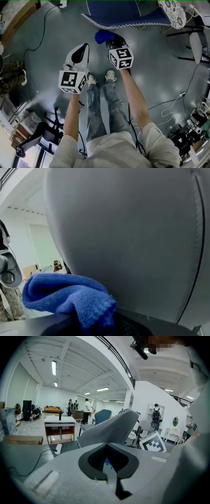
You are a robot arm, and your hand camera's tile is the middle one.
The range from the camera to pixel (x=36, y=219) is 2.8 m.
The range from the camera to pixel (x=30, y=234) is 2.6 m.
The range from the camera to pixel (x=29, y=254) is 2.4 m.
The range from the camera to pixel (x=21, y=237) is 2.2 m.
The range from the camera to pixel (x=35, y=194) is 1.8 m.
The range from the camera to pixel (x=19, y=249) is 2.1 m.
Straight-line distance, pixel (x=30, y=234) to pixel (x=19, y=249): 0.8 m.
The distance between the camera and pixel (x=29, y=207) comes out to 2.3 m.
